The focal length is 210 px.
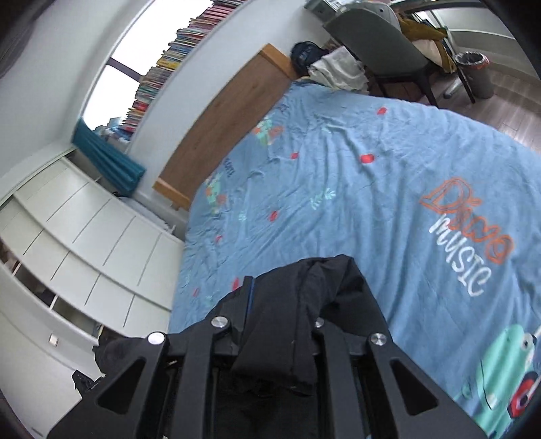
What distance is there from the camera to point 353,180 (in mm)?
478

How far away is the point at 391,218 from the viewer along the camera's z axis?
338 millimetres

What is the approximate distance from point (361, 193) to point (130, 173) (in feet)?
6.042

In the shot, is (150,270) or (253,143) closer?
(253,143)

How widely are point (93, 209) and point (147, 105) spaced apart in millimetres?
969

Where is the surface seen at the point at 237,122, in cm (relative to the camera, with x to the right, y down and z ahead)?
(-22.4, -79.3, 142.2)

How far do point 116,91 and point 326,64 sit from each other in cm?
178.3

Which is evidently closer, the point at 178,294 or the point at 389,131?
the point at 389,131

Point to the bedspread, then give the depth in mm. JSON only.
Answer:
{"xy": [372, 168], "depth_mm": 441}

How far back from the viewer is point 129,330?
1.001 metres

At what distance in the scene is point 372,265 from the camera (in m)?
0.328

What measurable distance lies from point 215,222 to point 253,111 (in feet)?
2.859

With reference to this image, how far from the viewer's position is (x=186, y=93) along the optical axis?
50.25 inches

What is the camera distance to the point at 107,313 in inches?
37.31

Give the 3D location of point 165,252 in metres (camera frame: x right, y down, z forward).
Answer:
(-0.878, 0.215, 1.628)

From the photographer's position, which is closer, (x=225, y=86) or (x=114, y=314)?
(x=114, y=314)

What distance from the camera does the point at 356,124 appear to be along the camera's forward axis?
60.3cm

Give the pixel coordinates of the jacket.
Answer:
[321, 287]

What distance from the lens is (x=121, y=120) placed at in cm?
136.1
